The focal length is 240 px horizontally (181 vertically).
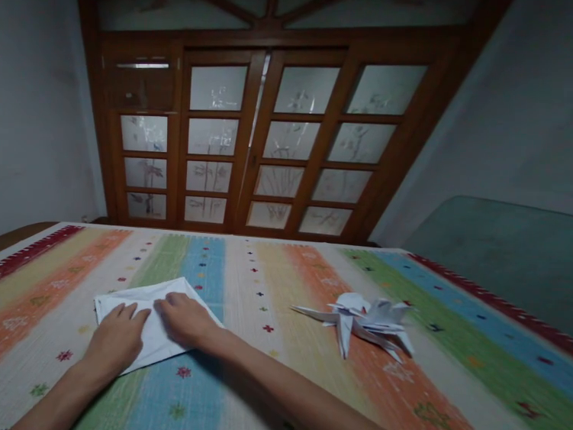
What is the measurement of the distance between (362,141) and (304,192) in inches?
25.30

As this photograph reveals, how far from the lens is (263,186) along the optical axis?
7.790 ft

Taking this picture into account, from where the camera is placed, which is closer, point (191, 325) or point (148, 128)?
point (191, 325)

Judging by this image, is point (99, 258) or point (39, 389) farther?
point (99, 258)

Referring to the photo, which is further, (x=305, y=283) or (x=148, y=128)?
(x=148, y=128)

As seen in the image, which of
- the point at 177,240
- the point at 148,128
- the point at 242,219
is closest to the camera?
the point at 177,240

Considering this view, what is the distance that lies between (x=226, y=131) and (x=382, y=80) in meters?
1.084

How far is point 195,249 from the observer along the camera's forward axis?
725 mm

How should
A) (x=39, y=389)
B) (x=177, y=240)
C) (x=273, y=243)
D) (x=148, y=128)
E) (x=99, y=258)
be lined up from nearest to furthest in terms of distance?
(x=39, y=389) → (x=99, y=258) → (x=177, y=240) → (x=273, y=243) → (x=148, y=128)

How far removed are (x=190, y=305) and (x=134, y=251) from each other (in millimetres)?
368

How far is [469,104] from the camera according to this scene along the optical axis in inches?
85.29

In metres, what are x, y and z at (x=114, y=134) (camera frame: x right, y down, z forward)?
(-1.430, -0.962, 1.780)

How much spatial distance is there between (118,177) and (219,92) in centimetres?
127.6

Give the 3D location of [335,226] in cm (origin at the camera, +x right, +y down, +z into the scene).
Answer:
(44.9, 16.1, 280.2)

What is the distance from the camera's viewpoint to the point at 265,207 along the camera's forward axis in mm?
2488

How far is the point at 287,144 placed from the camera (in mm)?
2188

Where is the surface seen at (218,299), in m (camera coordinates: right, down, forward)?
(-0.143, 0.256, 0.513)

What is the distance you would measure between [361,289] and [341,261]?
163 mm

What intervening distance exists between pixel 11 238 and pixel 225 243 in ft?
2.491

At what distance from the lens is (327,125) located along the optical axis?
2201 mm

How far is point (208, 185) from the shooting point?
2276mm

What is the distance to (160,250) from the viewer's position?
0.661 m

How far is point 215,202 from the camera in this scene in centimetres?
239.0
